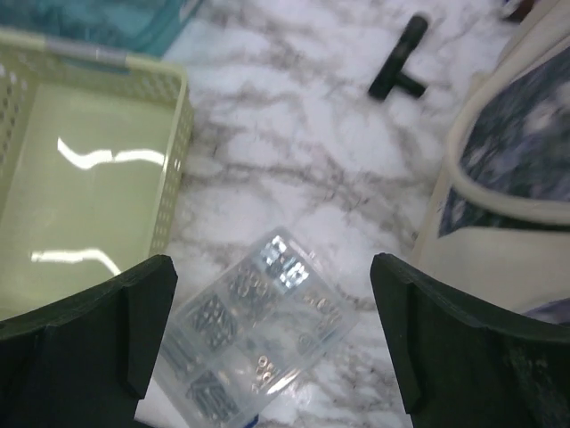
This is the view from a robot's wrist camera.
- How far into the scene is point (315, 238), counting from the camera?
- 0.423 meters
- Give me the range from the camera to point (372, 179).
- 0.440 meters
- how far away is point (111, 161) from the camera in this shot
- 0.423 meters
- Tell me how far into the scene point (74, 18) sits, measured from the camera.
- 0.451 meters
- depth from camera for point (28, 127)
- 0.424 meters
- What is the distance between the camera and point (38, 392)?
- 0.062 meters
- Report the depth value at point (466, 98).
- 0.466 meters
